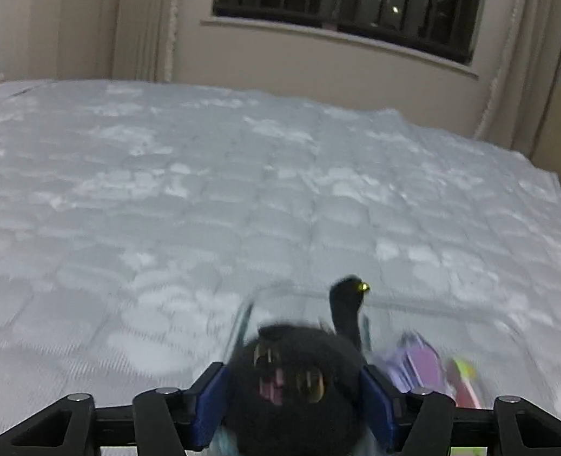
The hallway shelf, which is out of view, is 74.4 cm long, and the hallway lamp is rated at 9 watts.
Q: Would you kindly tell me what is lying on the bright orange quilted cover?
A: The cover is actually pale grey; a clear container is on it.
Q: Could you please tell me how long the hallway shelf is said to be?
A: The hallway shelf is said to be 74.4 cm long.
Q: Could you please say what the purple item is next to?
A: The dark, rounded object between the gripper's fingers.
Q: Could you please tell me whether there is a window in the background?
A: Yes, part of a window is visible at the top.
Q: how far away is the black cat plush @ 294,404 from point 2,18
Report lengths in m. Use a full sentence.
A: Point 2,18 and the black cat plush @ 294,404 are 1.654 metres apart.
